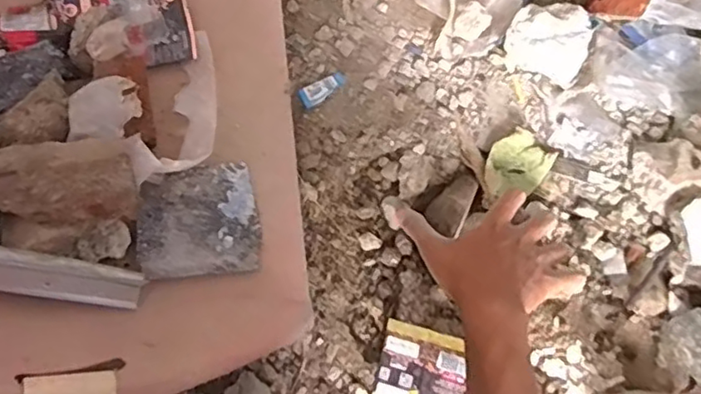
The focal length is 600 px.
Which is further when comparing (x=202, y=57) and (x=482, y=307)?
(x=202, y=57)

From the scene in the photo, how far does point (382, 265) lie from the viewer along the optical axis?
63.6 centimetres

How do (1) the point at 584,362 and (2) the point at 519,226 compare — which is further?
(1) the point at 584,362

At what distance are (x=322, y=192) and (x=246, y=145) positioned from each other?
91 millimetres

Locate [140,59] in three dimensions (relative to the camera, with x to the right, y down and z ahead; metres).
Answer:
(-0.207, -0.136, 0.558)

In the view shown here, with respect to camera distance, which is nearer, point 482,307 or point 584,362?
point 482,307

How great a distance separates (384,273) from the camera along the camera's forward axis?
0.63m

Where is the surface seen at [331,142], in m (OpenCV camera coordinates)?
(-0.022, -0.059, 0.643)

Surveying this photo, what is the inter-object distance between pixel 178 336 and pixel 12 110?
24.7cm

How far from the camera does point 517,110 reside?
26.36 inches

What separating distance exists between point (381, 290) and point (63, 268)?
1.011ft

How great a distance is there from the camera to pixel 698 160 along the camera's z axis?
0.67 m

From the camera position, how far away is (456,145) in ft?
2.16

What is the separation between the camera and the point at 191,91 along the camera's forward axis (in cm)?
58.2

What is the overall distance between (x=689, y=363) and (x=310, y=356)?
1.209ft

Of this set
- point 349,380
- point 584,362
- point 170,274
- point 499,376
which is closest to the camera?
point 499,376

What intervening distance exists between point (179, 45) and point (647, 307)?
0.54 meters

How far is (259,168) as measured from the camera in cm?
58.7

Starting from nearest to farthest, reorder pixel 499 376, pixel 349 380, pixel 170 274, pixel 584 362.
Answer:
pixel 499 376, pixel 170 274, pixel 349 380, pixel 584 362

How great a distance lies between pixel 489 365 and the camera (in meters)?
0.48

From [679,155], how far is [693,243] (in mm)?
91

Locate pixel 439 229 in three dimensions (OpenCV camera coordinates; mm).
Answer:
(84, 30, 606)

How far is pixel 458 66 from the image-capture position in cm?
66.5
